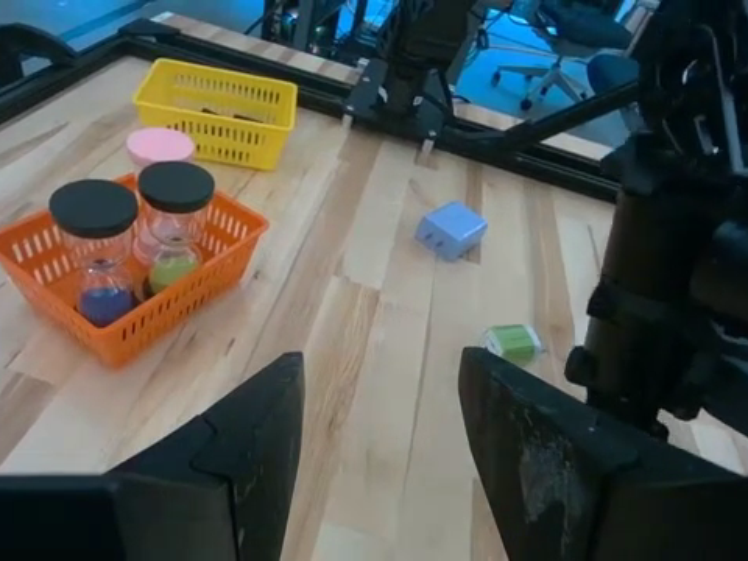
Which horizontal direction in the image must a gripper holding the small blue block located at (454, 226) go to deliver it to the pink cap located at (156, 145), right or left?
left
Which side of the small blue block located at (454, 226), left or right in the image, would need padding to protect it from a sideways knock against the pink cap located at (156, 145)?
left
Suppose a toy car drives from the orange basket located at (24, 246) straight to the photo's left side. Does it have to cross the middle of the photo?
no
